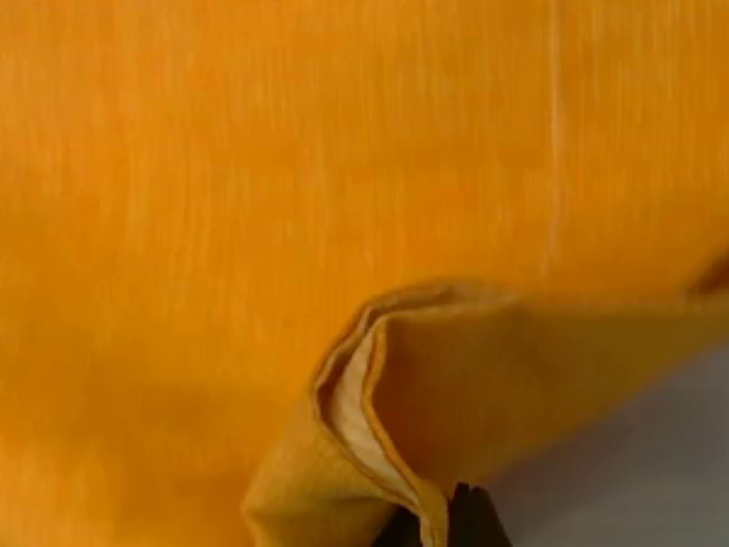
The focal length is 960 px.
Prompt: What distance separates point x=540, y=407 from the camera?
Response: 16 cm

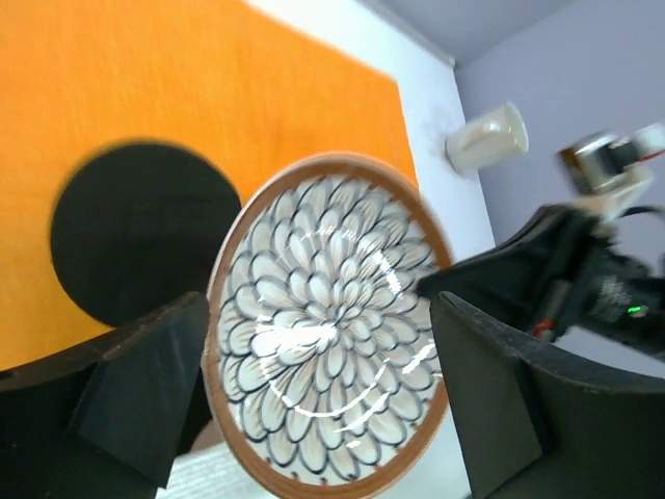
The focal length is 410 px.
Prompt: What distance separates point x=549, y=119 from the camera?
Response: 74 cm

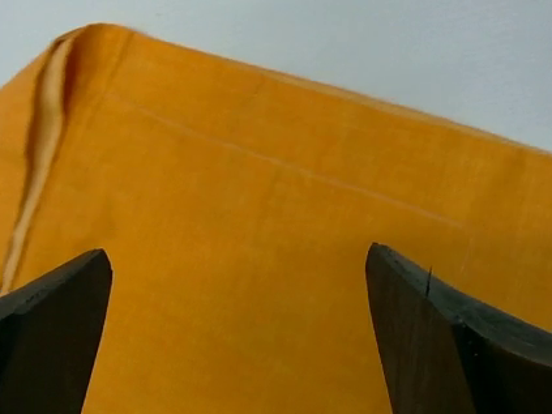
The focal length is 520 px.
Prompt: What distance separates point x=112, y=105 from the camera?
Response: 33 cm

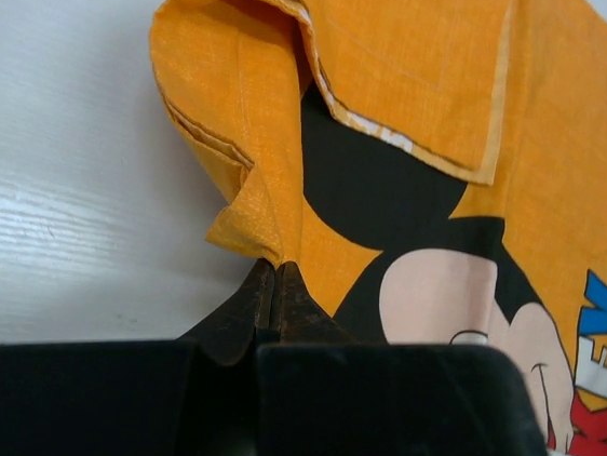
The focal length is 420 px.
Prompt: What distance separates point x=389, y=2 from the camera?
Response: 29 cm

